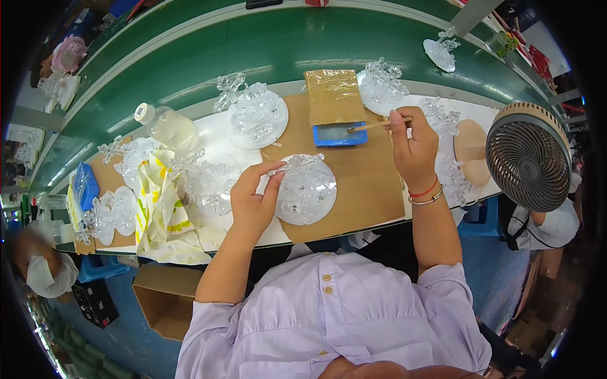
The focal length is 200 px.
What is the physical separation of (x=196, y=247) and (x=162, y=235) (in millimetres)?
87

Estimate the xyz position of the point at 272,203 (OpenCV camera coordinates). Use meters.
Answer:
(-0.038, 0.008, 0.281)

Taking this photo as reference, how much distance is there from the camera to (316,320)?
217 millimetres

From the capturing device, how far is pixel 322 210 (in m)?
0.363

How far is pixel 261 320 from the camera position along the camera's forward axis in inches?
8.45

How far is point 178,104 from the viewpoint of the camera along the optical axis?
1.247ft

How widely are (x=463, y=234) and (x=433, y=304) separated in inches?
49.79

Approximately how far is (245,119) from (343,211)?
267 mm

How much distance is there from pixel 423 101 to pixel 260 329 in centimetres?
49.9

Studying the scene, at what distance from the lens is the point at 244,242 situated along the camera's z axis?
0.938ft

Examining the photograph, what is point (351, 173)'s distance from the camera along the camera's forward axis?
1.214 ft

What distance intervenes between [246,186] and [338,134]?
0.197 m

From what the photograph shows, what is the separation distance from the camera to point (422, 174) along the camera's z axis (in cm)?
21.9

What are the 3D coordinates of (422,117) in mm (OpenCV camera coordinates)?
(146, -95, 183)

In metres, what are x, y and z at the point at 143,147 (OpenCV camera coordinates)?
(-0.382, -0.123, 0.353)

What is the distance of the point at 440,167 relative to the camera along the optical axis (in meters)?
0.338

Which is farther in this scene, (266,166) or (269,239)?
(269,239)

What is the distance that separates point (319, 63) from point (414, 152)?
329 millimetres

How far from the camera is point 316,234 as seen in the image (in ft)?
1.225
